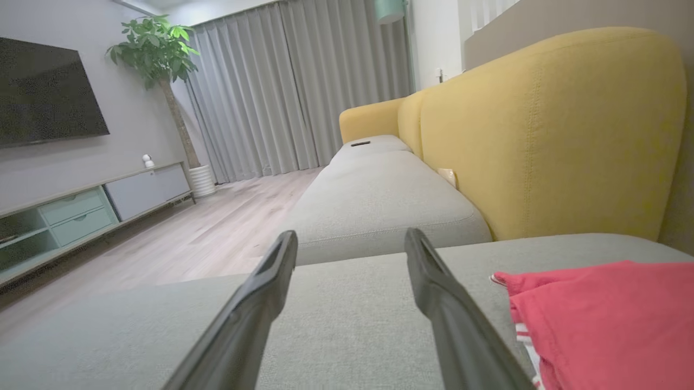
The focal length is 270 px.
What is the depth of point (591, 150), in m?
0.463
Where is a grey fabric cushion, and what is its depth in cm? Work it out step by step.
Pixel: (377, 194)
Opposite edges: (288, 215), (461, 193)
Apparent span = √((461 − 288)² + (215 − 193)²) = 174 px
True span ≈ 50.2 cm
Distance from the camera = focal length × true span ÷ apparent span = 270 × 50.2 ÷ 174 = 77.9 cm
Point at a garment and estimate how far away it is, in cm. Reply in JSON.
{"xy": [605, 314], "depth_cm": 17.8}
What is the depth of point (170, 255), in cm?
168.4
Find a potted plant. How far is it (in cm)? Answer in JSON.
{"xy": [155, 52], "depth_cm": 277.9}
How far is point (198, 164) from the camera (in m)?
3.432
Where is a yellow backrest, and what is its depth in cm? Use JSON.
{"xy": [553, 125], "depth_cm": 46.3}
